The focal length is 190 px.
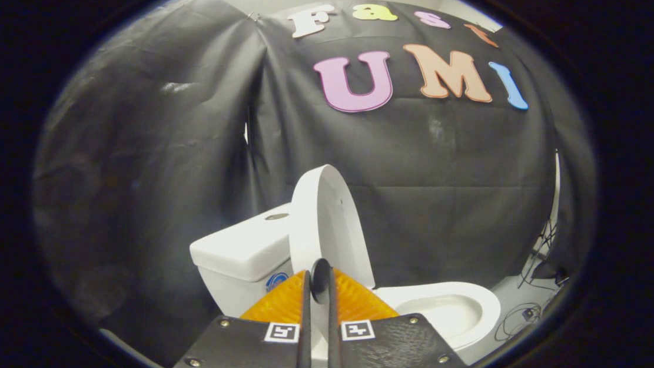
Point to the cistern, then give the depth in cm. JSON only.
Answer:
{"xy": [244, 247], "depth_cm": 19.4}

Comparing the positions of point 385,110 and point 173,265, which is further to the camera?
point 385,110

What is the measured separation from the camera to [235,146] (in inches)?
24.09

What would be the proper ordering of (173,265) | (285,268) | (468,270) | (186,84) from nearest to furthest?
(285,268) < (173,265) < (186,84) < (468,270)

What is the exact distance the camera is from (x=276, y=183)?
2.346 feet

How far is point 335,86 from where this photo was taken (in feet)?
2.398

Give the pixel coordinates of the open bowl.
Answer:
[444, 314]

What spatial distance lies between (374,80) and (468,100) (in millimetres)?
408

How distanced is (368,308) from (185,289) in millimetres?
638

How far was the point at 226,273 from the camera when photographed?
0.180m

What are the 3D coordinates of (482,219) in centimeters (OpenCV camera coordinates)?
(64.6, 15.2, 59.4)

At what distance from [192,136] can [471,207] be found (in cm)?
104.4

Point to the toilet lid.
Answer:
(324,226)

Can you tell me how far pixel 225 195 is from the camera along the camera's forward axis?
569 millimetres

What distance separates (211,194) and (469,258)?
1051 mm

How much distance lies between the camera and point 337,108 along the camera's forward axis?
2.448ft

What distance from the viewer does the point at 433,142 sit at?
648mm

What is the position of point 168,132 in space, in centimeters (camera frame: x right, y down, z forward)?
(-48.1, -19.7, 42.2)

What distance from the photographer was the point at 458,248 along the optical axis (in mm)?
638

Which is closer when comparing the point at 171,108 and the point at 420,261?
the point at 171,108

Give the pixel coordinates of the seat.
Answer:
(471, 299)
